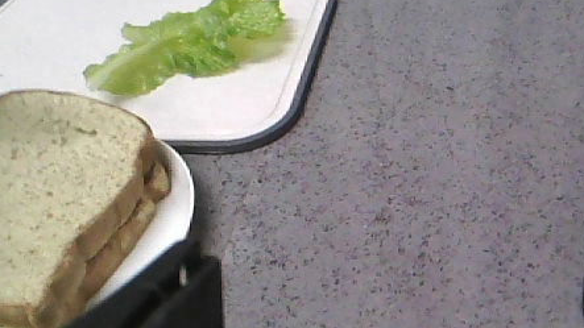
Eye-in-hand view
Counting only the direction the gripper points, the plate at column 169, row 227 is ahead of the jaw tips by 214 millimeters.
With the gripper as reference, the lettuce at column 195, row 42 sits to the left.
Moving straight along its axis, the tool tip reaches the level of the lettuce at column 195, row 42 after 383 millimeters.
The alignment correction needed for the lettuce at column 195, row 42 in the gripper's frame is 152 millimeters to the left and 60 millimeters down.
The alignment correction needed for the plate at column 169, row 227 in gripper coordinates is 124 millimeters to the left and 120 millimeters down.
